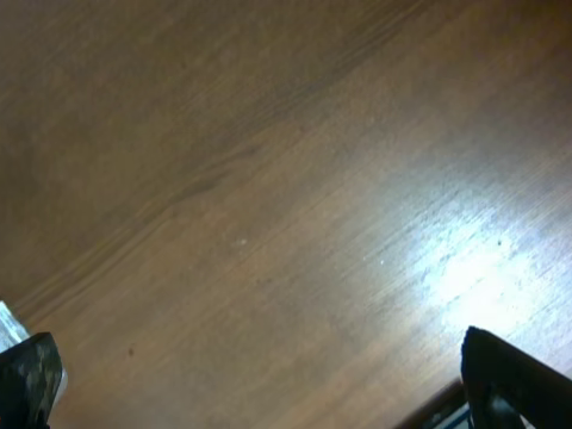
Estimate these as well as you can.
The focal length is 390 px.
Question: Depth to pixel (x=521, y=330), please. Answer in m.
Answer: 0.416m

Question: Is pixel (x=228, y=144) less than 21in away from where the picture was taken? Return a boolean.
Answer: true

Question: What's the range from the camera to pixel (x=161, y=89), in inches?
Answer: 13.4in

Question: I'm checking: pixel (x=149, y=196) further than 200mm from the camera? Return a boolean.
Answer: true

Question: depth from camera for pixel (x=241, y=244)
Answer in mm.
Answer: 367mm

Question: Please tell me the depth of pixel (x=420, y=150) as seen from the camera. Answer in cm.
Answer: 38.0cm

